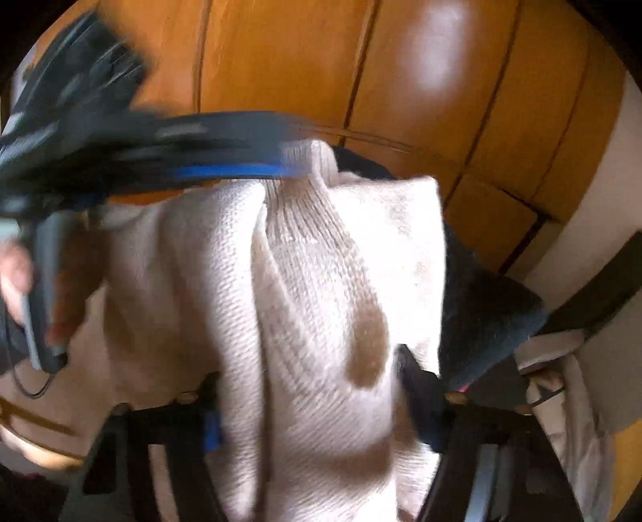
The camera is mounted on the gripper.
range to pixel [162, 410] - 2.5 inches
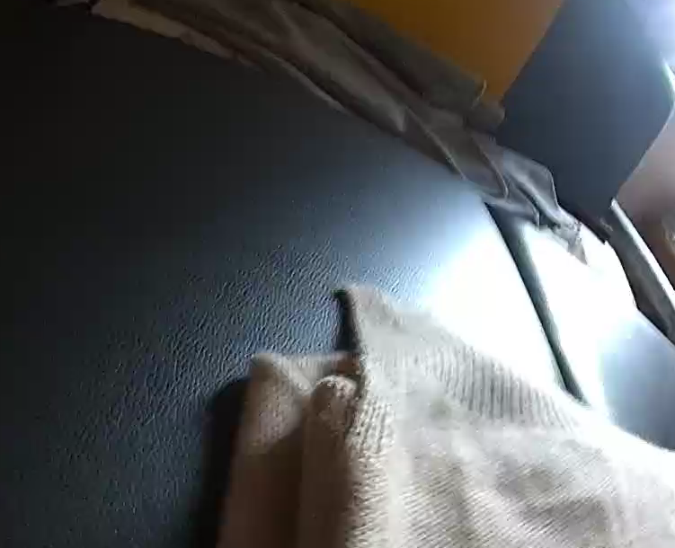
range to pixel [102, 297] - 7.1 inches
